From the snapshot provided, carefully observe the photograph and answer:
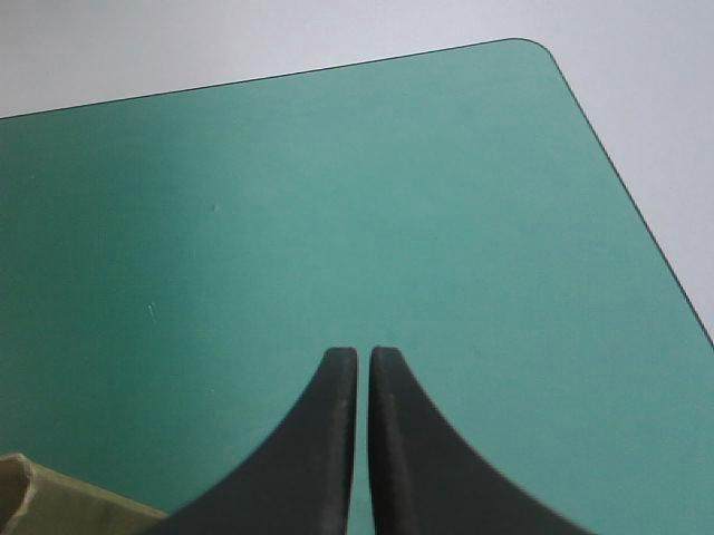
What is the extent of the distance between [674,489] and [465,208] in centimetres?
21.4

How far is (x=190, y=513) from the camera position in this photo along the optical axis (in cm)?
6.2

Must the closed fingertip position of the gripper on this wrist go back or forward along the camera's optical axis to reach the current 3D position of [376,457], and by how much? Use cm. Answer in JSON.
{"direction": "back", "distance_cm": 2.4}

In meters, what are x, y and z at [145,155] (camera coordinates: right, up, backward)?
(-0.176, 0.072, -0.463)

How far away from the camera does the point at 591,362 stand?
34.1 cm

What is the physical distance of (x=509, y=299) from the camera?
36.9cm

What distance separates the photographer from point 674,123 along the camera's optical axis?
1.461 feet

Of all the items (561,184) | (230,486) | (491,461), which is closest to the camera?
(230,486)

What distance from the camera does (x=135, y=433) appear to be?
338 millimetres

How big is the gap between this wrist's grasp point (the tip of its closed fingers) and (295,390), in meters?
0.234

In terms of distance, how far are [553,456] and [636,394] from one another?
2.53 inches

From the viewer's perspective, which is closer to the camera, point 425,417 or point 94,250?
point 425,417

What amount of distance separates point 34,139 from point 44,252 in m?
0.126

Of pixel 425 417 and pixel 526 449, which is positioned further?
pixel 526 449

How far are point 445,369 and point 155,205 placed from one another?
254 mm

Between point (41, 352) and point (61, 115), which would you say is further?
point (61, 115)

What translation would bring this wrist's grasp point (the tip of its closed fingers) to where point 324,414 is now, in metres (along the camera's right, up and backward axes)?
(-0.006, 0.004, 0.033)

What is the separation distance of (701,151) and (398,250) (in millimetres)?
249

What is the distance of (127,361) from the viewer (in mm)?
363

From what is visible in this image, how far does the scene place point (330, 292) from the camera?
1.248ft

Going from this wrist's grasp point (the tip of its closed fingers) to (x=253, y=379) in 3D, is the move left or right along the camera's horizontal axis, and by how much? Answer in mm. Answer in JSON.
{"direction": "left", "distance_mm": 66}

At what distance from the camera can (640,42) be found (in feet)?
1.645

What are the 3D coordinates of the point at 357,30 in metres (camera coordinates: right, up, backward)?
(0.002, 0.205, -0.536)

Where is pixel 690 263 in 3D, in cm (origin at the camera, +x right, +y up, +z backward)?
(22.5, -1.5, -37.5)

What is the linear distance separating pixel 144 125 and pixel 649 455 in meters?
0.447

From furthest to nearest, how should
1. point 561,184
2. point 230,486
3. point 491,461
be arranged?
1. point 561,184
2. point 491,461
3. point 230,486

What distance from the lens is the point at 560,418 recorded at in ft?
1.068
